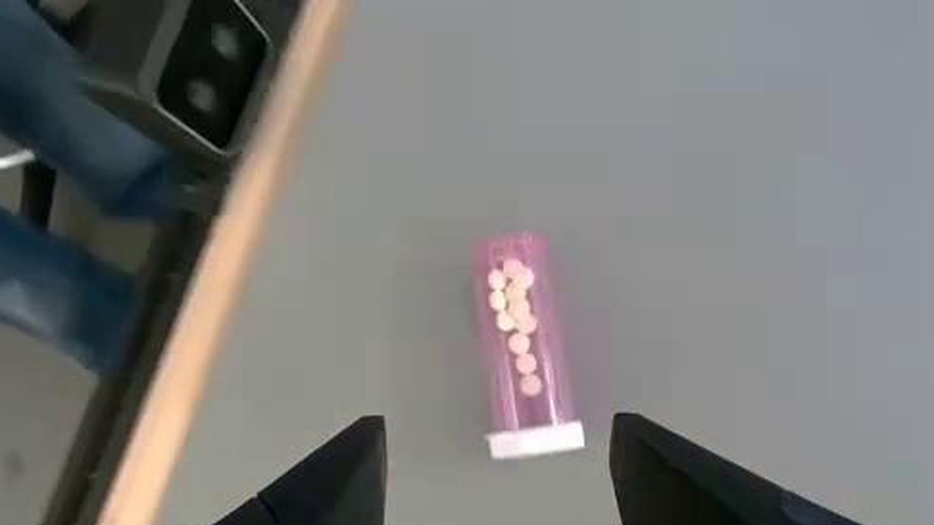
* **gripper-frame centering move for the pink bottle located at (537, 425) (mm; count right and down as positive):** [15, 38]
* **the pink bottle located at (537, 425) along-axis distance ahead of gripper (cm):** 7.9
